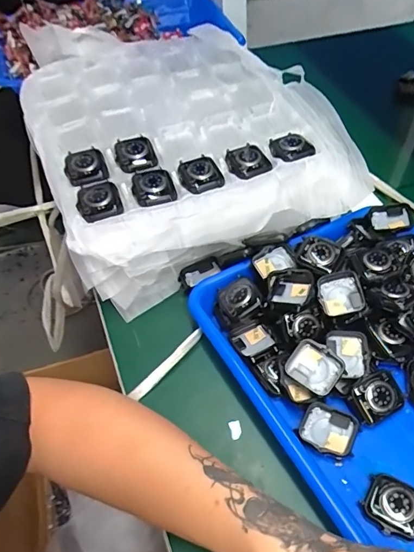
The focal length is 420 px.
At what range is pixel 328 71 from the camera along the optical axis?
964 millimetres

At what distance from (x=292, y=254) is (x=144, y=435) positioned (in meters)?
0.226

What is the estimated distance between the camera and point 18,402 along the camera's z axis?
0.992 ft

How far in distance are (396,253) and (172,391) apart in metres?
0.244

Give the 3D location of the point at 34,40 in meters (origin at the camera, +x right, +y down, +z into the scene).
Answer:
(-0.218, -0.298, 0.649)

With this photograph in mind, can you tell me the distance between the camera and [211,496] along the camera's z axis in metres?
0.227

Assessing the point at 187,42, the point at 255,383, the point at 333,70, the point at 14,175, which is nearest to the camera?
the point at 255,383

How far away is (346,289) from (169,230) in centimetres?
16.6

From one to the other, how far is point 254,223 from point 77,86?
304 mm

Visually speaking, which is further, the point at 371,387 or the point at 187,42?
the point at 187,42

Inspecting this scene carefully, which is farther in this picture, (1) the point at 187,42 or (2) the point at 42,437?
(1) the point at 187,42

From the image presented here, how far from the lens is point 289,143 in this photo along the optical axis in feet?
1.461

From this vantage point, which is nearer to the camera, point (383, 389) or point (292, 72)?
point (383, 389)

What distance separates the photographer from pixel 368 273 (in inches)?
14.69

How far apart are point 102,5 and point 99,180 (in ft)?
1.466

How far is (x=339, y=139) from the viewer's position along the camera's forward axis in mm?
449

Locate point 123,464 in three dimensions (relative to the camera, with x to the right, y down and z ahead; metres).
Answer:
(-0.054, 0.124, 0.268)

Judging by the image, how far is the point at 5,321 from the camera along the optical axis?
142.0 centimetres

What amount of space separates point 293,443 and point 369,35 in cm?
88.7

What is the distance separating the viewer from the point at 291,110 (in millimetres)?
488

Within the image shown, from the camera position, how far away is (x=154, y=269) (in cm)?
41.5

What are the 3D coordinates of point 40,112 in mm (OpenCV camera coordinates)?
(-185, -178, 549)

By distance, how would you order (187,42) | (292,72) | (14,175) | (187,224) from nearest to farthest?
(187,224) → (292,72) → (187,42) → (14,175)
